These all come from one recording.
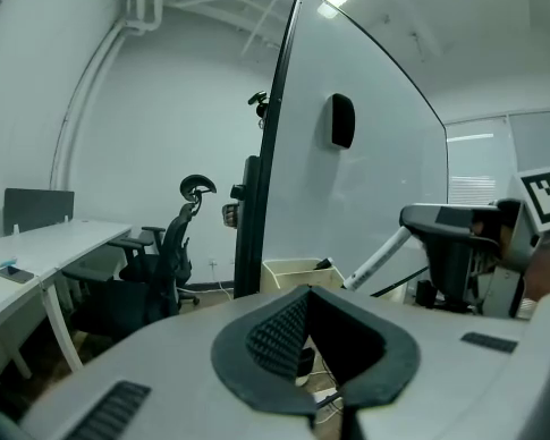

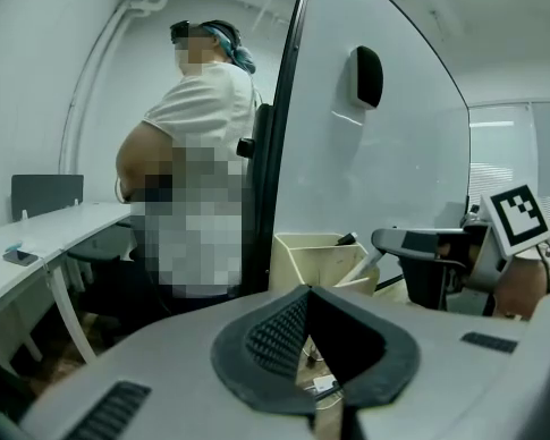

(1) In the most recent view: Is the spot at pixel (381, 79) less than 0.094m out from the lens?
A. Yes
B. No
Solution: B.
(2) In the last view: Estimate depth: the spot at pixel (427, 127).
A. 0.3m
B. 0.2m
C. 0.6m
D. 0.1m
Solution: A.
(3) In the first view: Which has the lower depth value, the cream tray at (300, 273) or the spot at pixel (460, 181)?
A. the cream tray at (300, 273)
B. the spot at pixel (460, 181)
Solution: A.
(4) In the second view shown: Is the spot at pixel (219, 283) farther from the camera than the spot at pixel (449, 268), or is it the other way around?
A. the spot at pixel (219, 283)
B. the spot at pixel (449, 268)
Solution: A.
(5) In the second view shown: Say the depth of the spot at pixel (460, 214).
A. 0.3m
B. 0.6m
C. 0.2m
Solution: B.
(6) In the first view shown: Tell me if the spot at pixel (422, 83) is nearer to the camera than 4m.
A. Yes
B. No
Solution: A.
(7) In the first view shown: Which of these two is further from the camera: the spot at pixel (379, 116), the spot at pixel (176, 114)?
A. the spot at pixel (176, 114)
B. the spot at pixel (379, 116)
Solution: A.
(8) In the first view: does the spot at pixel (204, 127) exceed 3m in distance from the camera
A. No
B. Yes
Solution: A.
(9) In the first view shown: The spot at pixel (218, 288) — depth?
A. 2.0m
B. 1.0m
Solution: A.
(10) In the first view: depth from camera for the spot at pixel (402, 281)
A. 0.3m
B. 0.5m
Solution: B.
